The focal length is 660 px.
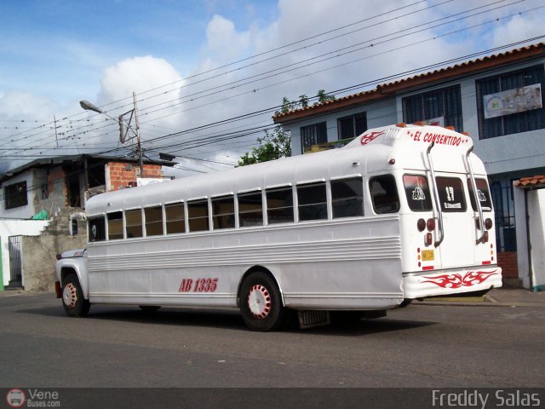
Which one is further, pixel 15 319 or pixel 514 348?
pixel 15 319

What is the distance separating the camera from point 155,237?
1277 centimetres

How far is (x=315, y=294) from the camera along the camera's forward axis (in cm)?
984

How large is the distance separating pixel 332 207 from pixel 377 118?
11315 millimetres

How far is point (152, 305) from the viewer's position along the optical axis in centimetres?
1291

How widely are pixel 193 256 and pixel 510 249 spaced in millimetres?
8748

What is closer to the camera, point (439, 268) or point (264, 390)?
point (264, 390)

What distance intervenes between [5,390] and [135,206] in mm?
6502

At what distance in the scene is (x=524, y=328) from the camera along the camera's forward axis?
9.90 metres

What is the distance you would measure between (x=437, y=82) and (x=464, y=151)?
8852mm

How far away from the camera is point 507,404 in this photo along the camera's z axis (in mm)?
5625

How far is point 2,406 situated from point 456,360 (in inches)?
192

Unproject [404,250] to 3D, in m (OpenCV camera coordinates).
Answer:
(1.76, 0.61, 8.84)

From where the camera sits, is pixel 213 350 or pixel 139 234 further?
pixel 139 234

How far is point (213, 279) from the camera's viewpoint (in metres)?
11.5

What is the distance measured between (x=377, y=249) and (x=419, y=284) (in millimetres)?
744

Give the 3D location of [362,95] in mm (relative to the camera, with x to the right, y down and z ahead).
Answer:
(2793, -3402, 20516)

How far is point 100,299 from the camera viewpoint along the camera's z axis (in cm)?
1409

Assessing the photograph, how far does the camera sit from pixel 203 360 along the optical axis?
823 cm

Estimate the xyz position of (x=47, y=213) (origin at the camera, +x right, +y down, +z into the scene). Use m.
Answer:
(-13.31, 0.53, 39.00)

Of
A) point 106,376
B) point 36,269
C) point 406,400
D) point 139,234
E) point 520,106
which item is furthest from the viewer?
point 36,269

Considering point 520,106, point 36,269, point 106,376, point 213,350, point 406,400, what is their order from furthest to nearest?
point 36,269 → point 520,106 → point 213,350 → point 106,376 → point 406,400

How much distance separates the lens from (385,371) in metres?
7.13
